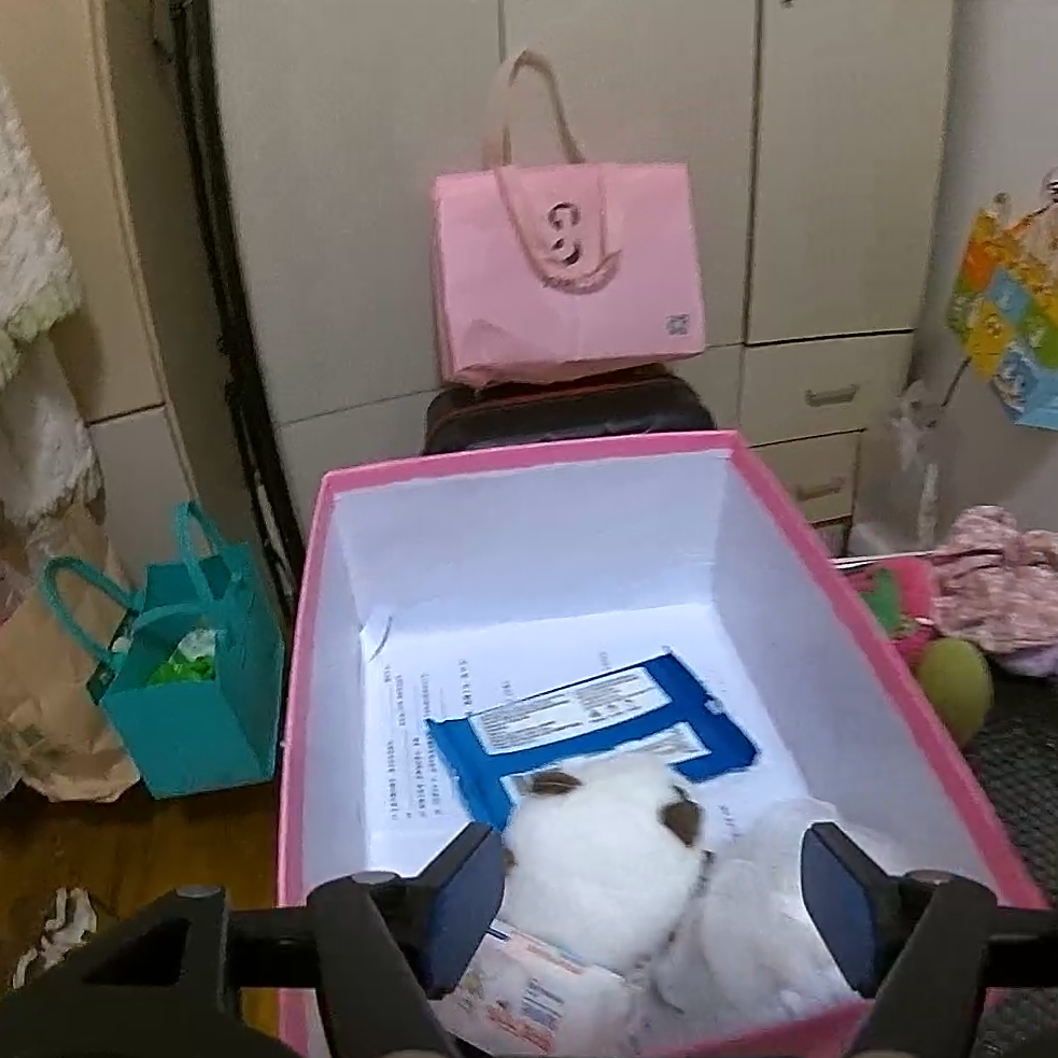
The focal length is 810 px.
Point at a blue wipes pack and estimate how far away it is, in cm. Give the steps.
Location: (661, 708)
Edge pixels: (457, 781), (722, 707)
Size in the image = sqrt((722 - 457)^2 + (781 - 707)^2) = 275 px
Actual size ≈ 12.8 cm
Depth = focal length * actual size / size in the image = 810 * 12.8 / 275 = 37.7 cm
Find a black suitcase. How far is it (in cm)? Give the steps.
Location: (648, 397)
Edge pixels: (427, 420), (698, 395)
Size in the image = sqrt((698 - 427)^2 + (420 - 395)^2) = 272 px
Actual size ≈ 34.2 cm
Depth = focal length * actual size / size in the image = 810 * 34.2 / 272 = 101.8 cm
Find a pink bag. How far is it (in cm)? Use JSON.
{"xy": [565, 271], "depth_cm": 87.8}
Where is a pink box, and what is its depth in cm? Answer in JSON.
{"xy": [463, 581], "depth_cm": 40.8}
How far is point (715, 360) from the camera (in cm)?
116.8
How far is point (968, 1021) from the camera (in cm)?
6.6
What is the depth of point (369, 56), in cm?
71.1
